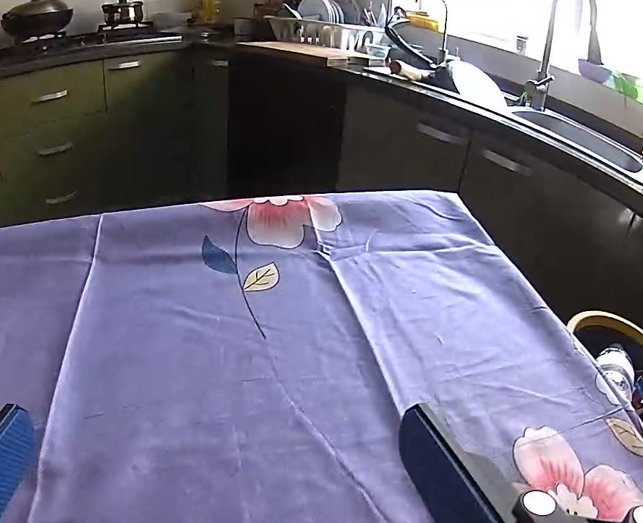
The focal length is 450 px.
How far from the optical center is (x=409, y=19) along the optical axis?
1.498 metres

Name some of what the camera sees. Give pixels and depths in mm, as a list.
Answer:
- purple flowered tablecloth [219,356]: 328 mm

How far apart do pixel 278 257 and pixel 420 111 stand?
725 millimetres

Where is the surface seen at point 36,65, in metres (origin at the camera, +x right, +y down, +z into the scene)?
(-0.989, -0.751, 1.269)

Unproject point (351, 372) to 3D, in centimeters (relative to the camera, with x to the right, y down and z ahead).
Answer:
(2.5, 8.4, 33.5)

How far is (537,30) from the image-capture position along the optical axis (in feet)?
4.088

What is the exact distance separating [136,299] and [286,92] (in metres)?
1.137

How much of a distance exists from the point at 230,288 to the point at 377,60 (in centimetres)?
116.5

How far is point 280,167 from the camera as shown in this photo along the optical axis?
1496 millimetres

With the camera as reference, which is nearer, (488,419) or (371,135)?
(488,419)

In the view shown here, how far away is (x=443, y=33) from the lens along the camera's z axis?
1.325 meters

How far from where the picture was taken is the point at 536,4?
47.71 inches

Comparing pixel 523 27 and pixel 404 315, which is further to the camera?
pixel 523 27

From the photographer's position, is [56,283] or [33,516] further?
[56,283]

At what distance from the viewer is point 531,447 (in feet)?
0.964

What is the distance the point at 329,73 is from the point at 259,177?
54.1cm

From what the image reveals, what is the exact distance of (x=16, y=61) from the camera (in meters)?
1.263

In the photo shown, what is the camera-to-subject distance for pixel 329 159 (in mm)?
1314
